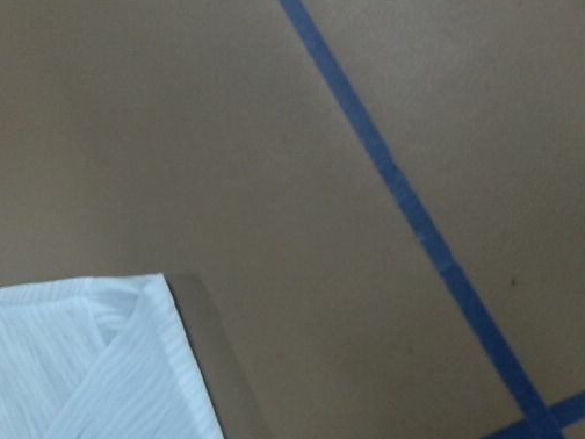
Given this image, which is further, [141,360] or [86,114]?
[86,114]

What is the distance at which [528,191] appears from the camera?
239 mm

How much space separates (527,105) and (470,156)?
33mm

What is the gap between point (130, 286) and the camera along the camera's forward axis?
293 millimetres

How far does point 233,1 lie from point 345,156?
0.109 m

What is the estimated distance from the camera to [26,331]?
1.017ft

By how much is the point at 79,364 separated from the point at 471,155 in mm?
234

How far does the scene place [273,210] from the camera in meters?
0.275

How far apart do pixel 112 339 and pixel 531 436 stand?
0.212 metres

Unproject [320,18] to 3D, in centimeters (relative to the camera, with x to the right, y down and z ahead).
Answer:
(1.5, -10.4, 28.0)

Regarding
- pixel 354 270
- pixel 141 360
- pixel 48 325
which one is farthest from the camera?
pixel 48 325

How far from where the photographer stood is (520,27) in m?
0.249

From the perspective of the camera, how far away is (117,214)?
302 mm

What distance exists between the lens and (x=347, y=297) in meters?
0.257

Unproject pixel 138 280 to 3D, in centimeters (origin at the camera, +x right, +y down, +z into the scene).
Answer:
(-8.4, 3.3, 29.2)

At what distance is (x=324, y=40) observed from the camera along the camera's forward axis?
27.7 cm

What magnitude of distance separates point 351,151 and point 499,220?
0.252 feet

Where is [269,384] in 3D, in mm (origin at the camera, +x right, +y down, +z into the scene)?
(-11, 82, 263)

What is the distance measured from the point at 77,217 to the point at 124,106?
0.070 m

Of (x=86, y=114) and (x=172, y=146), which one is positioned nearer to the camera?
(x=172, y=146)

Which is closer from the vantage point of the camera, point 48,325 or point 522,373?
point 522,373

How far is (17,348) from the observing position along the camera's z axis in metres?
0.310

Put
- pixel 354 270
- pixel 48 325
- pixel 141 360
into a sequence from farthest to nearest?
pixel 48 325 → pixel 141 360 → pixel 354 270
